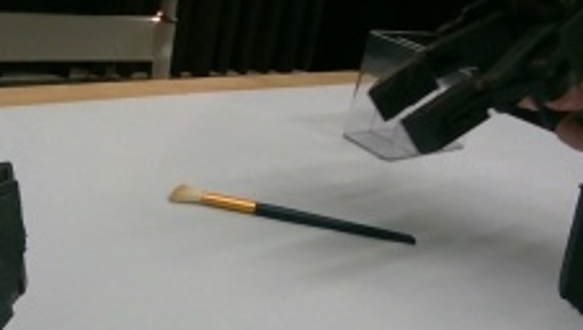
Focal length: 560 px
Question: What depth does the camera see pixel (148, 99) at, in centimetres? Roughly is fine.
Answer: Somewhere near 52 cm.

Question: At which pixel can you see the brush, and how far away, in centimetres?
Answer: (287, 215), 37 cm

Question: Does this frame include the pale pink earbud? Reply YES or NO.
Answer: NO.

